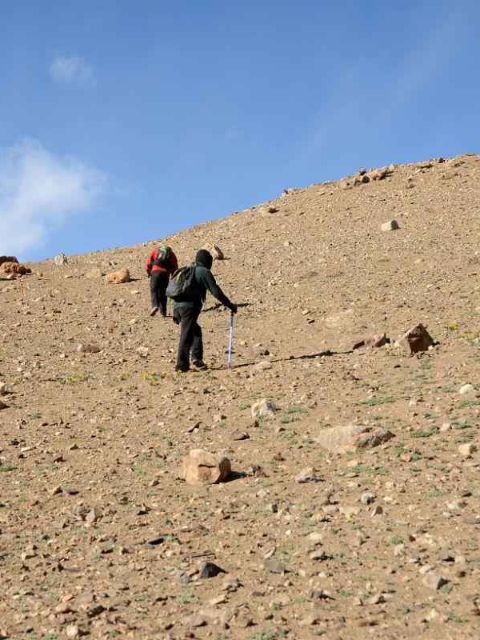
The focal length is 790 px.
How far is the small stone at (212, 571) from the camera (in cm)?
637.1
